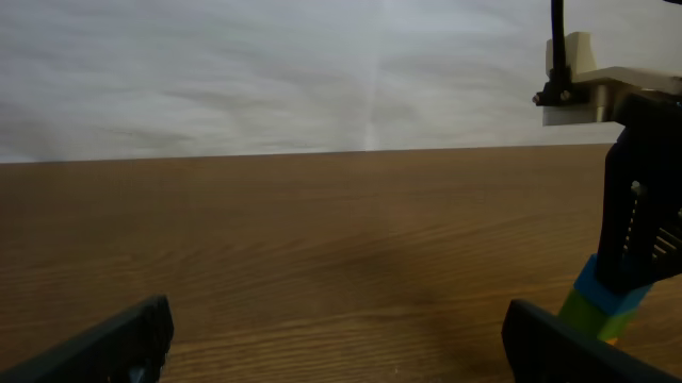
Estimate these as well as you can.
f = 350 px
From where the picture was taken, the blue cube at pixel (601,289) is about twenty-one centimetres away.
The camera depth at the pale wall at pixel (268,75) is fifty-seven centimetres.
From the viewpoint of this photo, point (108,293) is thirty-two centimetres away.
Checking point (249,117) against the green cube at pixel (588,315), the one with less depth is the green cube at pixel (588,315).
